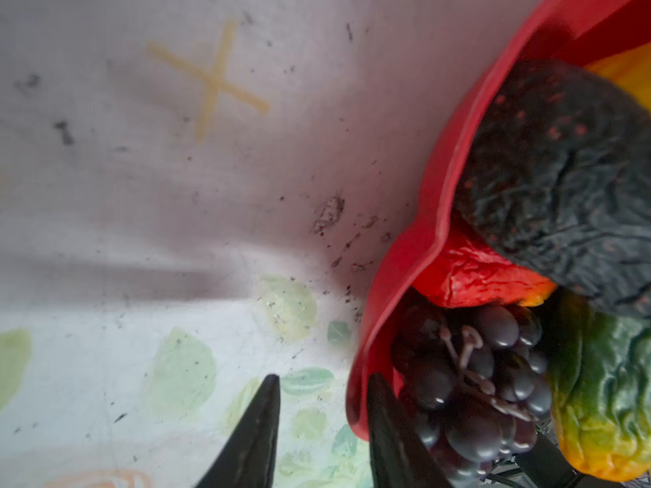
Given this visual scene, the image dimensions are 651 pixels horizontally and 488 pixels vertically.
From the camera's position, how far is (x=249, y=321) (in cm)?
12.0

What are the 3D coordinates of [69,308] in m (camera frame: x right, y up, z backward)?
(-0.081, -0.019, -0.087)

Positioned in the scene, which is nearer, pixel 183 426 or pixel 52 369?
pixel 52 369

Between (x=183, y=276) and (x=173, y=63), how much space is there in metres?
0.063

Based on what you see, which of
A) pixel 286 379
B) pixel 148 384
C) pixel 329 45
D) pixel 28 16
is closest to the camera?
pixel 28 16

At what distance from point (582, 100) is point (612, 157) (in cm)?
1.5

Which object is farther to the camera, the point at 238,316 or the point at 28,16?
the point at 238,316

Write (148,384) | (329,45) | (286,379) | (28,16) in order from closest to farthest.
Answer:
(28,16), (329,45), (148,384), (286,379)

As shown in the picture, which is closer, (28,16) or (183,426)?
(28,16)

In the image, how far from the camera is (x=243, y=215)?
3.88 inches

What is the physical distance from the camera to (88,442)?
0.365ft

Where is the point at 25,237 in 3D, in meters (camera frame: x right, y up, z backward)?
(-0.082, 0.002, -0.075)

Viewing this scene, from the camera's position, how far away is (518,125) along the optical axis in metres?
0.070

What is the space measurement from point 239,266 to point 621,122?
115 millimetres

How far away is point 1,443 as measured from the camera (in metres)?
0.096

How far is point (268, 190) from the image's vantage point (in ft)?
0.323

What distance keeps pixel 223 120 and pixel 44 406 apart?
11.3cm

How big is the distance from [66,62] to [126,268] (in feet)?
0.178

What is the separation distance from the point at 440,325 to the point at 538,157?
0.068 m

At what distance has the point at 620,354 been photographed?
118 mm

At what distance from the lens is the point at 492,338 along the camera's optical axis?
0.358 feet

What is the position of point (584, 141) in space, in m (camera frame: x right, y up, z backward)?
(0.059, 0.022, -0.062)

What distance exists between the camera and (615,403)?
0.125m
